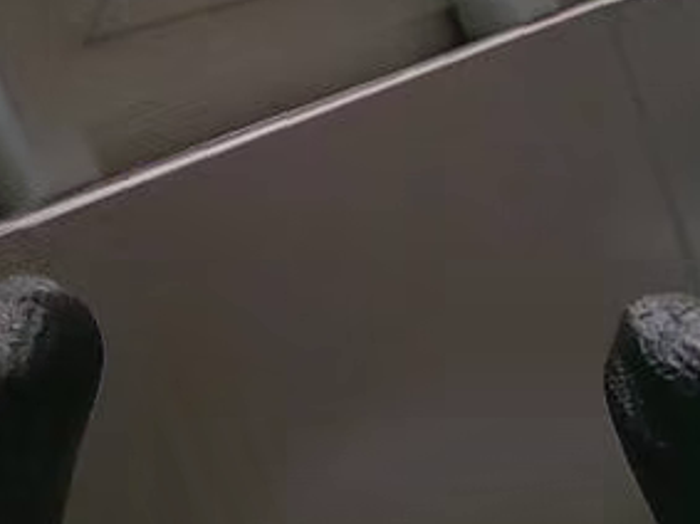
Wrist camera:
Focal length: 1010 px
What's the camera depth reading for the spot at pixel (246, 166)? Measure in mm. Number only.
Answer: 227
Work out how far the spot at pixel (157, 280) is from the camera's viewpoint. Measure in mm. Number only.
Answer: 213
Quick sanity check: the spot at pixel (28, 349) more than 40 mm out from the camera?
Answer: yes
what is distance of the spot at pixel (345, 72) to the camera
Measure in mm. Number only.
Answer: 344
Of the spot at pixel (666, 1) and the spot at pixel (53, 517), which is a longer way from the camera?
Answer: spot at pixel (666, 1)
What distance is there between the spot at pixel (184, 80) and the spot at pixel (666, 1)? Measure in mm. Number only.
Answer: 155
